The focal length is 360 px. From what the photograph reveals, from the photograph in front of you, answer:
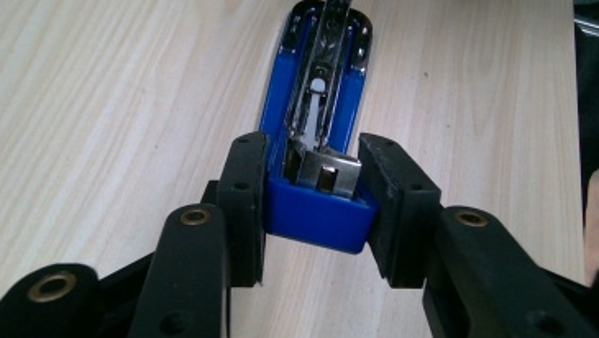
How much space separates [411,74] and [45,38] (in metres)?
0.236

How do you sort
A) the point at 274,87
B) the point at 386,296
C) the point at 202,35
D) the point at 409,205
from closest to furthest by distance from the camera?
the point at 409,205, the point at 386,296, the point at 274,87, the point at 202,35

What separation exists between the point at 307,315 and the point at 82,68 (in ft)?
0.642

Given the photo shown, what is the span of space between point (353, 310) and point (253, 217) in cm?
12.7

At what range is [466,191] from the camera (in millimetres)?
209

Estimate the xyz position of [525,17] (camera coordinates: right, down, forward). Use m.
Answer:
(0.168, -0.113, 0.266)

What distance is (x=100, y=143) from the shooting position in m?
0.197

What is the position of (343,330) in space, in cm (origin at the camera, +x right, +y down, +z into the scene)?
(2.2, 7.9, 17.6)

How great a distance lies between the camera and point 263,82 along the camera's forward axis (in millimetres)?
221

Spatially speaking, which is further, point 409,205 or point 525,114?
point 525,114

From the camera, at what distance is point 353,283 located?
0.184m

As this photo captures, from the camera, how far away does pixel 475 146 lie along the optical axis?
0.724ft

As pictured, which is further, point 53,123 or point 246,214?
point 53,123

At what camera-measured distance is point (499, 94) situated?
0.237 m

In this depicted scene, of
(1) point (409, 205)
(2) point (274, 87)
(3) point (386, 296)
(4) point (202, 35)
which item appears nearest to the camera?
(1) point (409, 205)

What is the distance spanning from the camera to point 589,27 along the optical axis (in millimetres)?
1037

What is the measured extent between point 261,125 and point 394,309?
0.121 meters

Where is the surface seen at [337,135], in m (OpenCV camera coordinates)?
(0.021, -0.019, 0.200)

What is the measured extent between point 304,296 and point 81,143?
0.149 meters

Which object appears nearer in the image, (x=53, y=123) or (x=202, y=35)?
(x=53, y=123)

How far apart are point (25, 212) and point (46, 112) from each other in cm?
6.0

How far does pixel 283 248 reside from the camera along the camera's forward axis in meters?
0.187

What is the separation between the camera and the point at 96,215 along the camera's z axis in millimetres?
183
